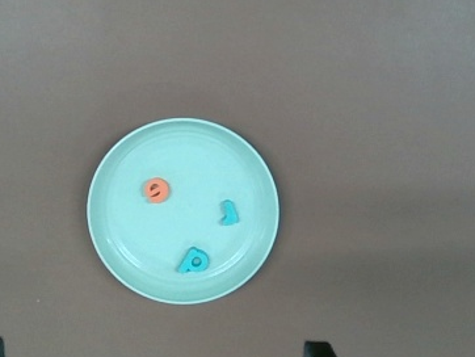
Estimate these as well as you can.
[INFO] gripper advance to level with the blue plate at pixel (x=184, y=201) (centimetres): 37.9
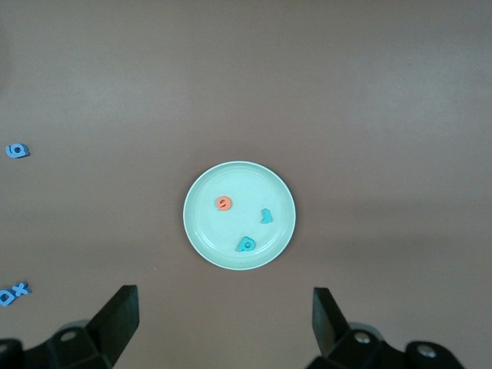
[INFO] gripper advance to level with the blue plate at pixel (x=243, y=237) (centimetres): 38.0
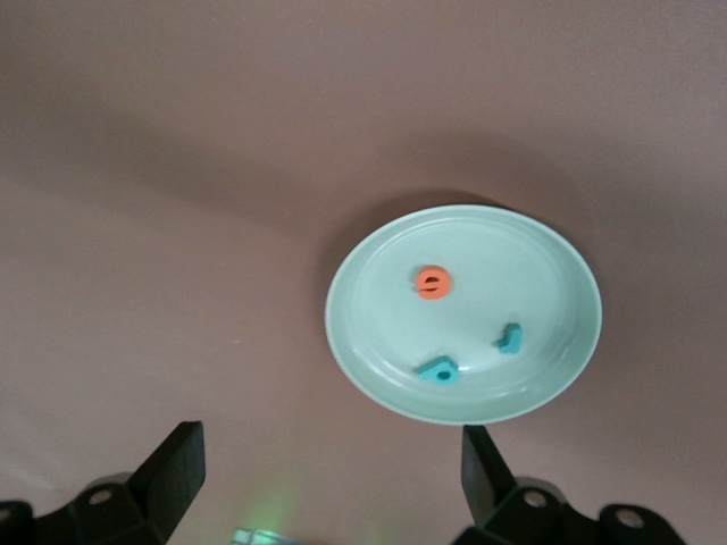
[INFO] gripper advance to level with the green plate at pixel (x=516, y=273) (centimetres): 15.8
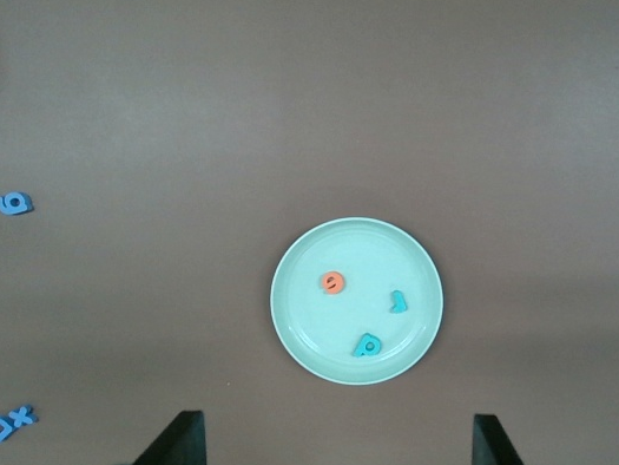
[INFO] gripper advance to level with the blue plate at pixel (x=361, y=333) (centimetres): 38.0
